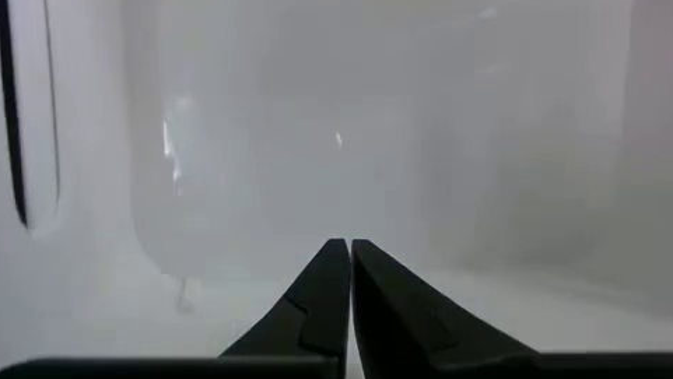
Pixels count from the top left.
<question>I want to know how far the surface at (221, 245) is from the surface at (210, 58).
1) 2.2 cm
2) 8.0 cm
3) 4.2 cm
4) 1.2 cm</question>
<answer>2) 8.0 cm</answer>
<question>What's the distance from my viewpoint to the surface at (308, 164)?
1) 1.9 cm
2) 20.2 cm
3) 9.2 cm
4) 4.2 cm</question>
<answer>2) 20.2 cm</answer>
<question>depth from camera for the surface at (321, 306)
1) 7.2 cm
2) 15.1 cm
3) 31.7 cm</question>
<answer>1) 7.2 cm</answer>
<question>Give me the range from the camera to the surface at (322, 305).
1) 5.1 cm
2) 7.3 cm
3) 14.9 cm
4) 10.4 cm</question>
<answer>2) 7.3 cm</answer>
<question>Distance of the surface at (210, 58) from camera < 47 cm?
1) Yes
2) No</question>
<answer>1) Yes</answer>
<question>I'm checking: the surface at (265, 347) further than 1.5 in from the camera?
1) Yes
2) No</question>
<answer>1) Yes</answer>
